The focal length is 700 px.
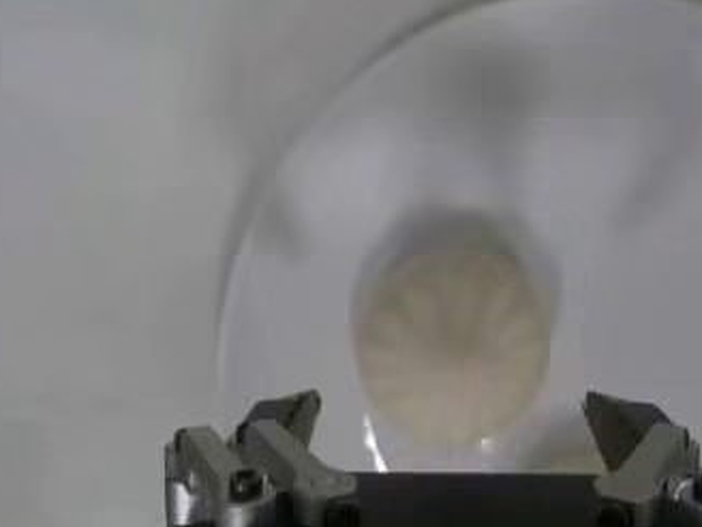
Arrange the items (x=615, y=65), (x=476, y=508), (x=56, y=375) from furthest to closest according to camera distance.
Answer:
1. (x=56, y=375)
2. (x=615, y=65)
3. (x=476, y=508)

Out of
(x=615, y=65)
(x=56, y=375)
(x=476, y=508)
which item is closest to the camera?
(x=476, y=508)

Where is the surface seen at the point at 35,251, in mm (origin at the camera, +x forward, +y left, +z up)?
(301, 128, 5)

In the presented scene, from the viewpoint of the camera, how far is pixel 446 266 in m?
0.290

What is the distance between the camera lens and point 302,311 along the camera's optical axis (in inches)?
11.47

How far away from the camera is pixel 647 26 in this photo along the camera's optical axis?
10.32 inches

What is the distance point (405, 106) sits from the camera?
27.7 cm

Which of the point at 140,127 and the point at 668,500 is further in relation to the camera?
the point at 140,127

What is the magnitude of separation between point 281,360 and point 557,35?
172 mm

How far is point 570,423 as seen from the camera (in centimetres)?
29.5

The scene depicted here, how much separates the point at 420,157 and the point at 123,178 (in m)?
0.123

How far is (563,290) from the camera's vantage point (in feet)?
0.954

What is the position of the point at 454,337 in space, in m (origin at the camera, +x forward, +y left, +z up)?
(0.292, -0.044, -0.031)

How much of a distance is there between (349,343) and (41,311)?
127mm

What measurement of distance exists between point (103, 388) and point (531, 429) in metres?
0.180

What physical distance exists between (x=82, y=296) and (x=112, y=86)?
8.7 centimetres

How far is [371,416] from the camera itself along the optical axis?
296 millimetres

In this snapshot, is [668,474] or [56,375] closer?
[668,474]

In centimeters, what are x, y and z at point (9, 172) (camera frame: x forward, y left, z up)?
(30.0, 13.9, 3.7)

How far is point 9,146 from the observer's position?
29.9 centimetres

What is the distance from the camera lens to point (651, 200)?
0.937 ft

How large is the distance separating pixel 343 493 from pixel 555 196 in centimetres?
18.0

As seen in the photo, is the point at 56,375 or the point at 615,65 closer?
the point at 615,65
